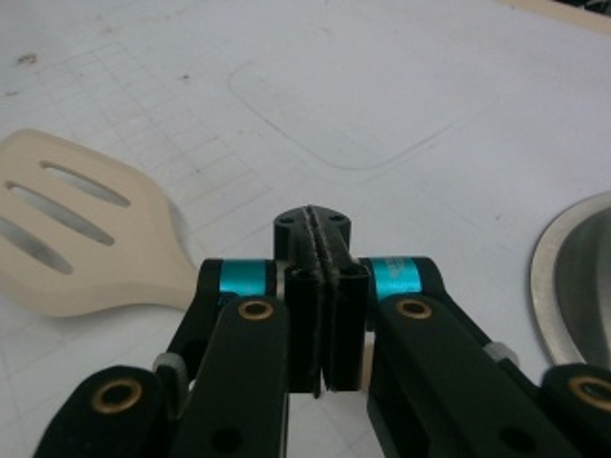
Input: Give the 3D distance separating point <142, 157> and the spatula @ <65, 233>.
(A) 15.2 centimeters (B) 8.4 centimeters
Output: B
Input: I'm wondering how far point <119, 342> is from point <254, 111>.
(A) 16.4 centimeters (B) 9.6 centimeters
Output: A
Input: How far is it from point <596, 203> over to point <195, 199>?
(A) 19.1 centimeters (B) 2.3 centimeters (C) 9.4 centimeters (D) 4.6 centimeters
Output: A
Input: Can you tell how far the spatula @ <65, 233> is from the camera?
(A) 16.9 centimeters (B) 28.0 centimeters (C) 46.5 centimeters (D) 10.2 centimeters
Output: A
